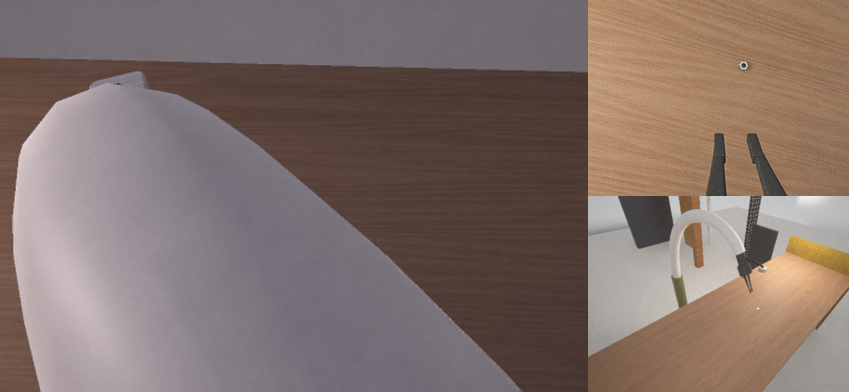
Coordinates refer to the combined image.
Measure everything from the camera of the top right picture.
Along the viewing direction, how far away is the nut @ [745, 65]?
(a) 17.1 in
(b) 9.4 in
(b) 9.4 in
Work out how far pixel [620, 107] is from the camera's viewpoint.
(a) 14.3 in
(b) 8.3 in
(b) 8.3 in
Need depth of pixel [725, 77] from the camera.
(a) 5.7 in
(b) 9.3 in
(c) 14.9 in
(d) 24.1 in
(b) 9.3 in
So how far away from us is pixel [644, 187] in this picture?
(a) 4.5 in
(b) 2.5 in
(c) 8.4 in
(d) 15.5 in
(c) 8.4 in
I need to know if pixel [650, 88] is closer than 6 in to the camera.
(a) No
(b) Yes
(a) No
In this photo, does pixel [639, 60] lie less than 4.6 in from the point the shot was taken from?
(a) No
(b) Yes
(a) No
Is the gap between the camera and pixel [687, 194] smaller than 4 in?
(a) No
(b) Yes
(a) No
